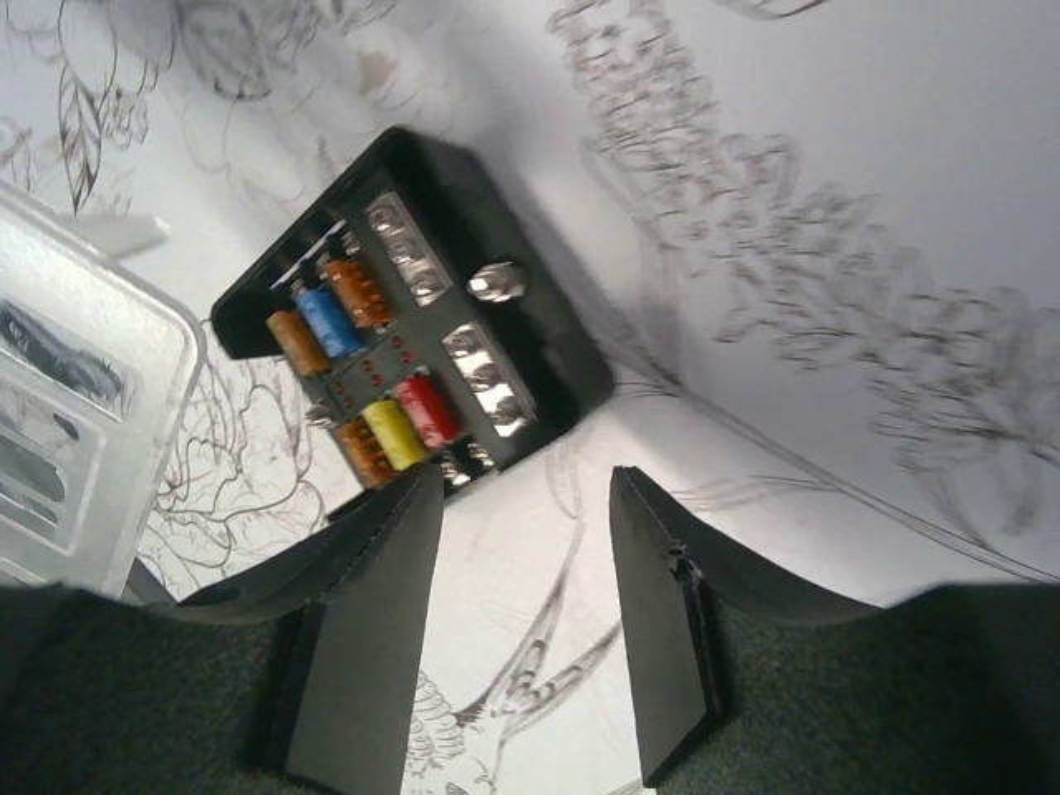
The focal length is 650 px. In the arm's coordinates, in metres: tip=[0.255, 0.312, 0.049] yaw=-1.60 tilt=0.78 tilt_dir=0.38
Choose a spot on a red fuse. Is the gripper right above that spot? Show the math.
Red fuse: pixel (418, 396)
Going straight down, the gripper lands at: (540, 459)
Error right in the picture ~ -0.031 m
Error up in the picture ~ 0.015 m
Picture right, in the arm's axes = (cos(yaw), sin(yaw)) = (cos(-1.60), sin(-1.60)) = (-0.029, -1.000)
Picture up, in the arm's axes = (-sin(yaw), cos(yaw)) = (1.000, -0.029)
Move = error right * picture right + error up * picture up = -0.031 * (-0.029, -1.000) + 0.015 * (1.000, -0.029) = (0.016, 0.031) m
New position = tip + move = (0.255, 0.312) + (0.016, 0.031) = (0.271, 0.343) m
Distance to move = sqrt(0.016**2 + 0.031**2) = 0.035 m
Lined up (within 0.02 m)? 0.035 >= 0.02, so no
